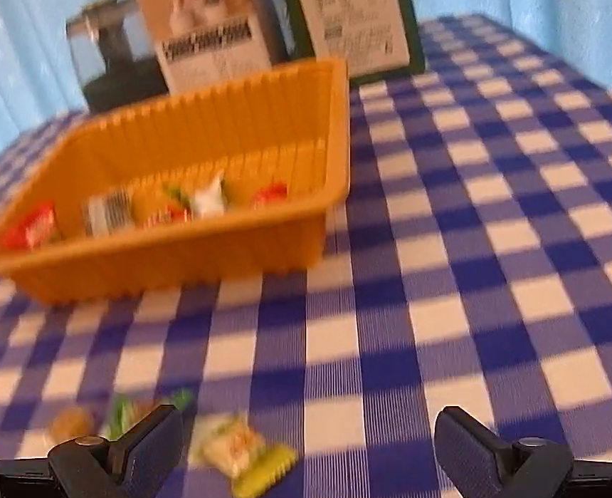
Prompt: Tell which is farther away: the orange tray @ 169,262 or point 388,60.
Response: point 388,60

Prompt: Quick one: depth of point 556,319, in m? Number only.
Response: 0.243

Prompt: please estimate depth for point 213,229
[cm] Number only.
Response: 27.7

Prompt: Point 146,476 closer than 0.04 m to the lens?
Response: Nope.

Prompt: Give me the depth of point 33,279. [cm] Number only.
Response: 33.5

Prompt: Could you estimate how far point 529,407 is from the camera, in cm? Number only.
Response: 20.9

